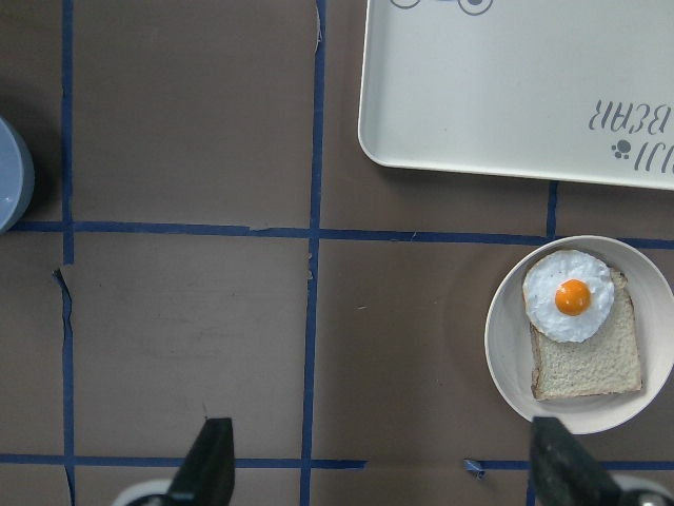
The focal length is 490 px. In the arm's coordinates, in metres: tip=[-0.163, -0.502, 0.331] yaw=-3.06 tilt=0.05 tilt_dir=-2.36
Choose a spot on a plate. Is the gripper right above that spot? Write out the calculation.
Plate: pixel (593, 413)
Spot straight below the gripper: (339, 287)
Offset right in the picture ≈ 0.261 m
Offset up in the picture ≈ -0.132 m
Picture right, in the arm's axes = (cos(yaw), sin(yaw)) = (cos(-3.06), sin(-3.06)) = (-0.997, -0.082)
Picture up, in the arm's axes = (-sin(yaw), cos(yaw)) = (0.082, -0.997)
Move = offset right × picture right + offset up × picture up = 0.261 × (-0.997, -0.082) + (-0.132) × (0.082, -0.997) = (-0.271, 0.110) m
Target = tip + move = (-0.163, -0.502) + (-0.271, 0.110) = (-0.434, -0.392) m
Distance to move = √((-0.271)² + 0.110²) = 0.292 m
Lined up (within 0.02 m)? 0.292 ≥ 0.02, so no
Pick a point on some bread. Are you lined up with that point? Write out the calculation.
Bread: pixel (600, 364)
Spot straight below the gripper: (339, 287)
Offset right in the picture ≈ 0.264 m
Offset up in the picture ≈ -0.079 m
Picture right, in the arm's axes = (cos(yaw), sin(yaw)) = (cos(-3.06), sin(-3.06)) = (-0.997, -0.082)
Picture up, in the arm's axes = (-sin(yaw), cos(yaw)) = (0.082, -0.997)
Move = offset right × picture right + offset up × picture up = 0.264 × (-0.997, -0.082) + (-0.079) × (0.082, -0.997) = (-0.270, 0.057) m
Target = tip + move = (-0.163, -0.502) + (-0.270, 0.057) = (-0.433, -0.445) m
Distance to move = √((-0.270)² + 0.057²) = 0.276 m
Lined up (within 0.02 m)? 0.276 ≥ 0.02, so no
